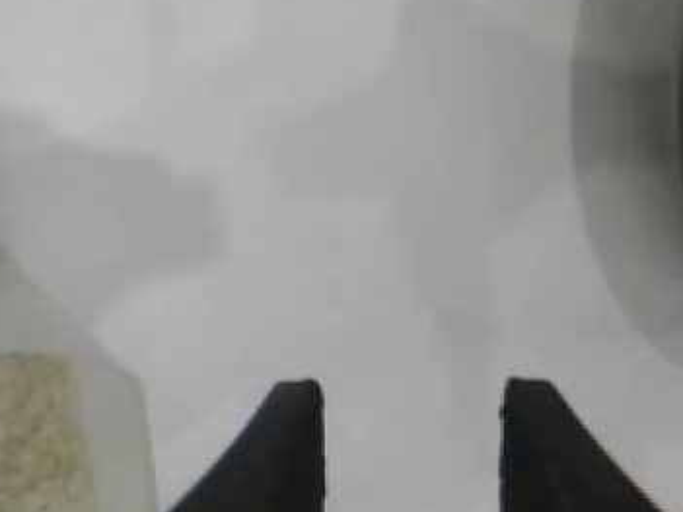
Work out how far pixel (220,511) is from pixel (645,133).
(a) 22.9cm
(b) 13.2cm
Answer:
(a)
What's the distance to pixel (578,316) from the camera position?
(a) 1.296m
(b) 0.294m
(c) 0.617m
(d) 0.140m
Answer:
(b)
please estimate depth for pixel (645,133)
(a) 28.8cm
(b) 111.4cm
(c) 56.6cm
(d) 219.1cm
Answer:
(a)
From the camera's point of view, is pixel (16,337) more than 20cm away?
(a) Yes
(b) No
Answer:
(b)
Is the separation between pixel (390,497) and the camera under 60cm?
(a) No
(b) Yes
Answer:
(b)
